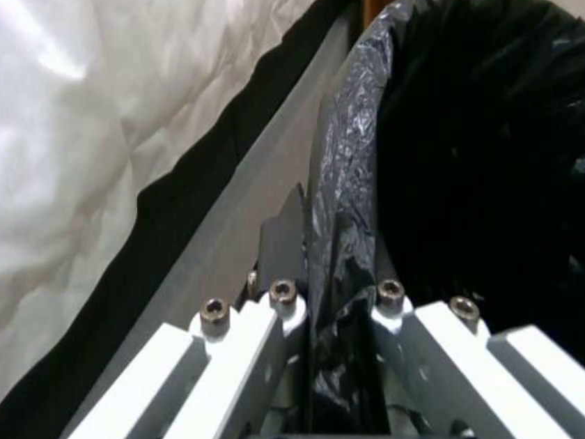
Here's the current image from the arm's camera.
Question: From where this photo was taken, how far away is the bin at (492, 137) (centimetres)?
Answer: Looks like 18.8 centimetres.

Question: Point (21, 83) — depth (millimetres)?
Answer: Depth: 193 millimetres.

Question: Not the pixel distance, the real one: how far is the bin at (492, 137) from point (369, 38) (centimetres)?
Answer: Best guess: 10.0 centimetres.

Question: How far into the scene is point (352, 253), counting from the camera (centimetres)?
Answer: 9.6 centimetres or so.

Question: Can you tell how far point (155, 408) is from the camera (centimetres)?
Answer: That's 6.7 centimetres.

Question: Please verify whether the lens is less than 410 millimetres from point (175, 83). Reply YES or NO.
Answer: YES

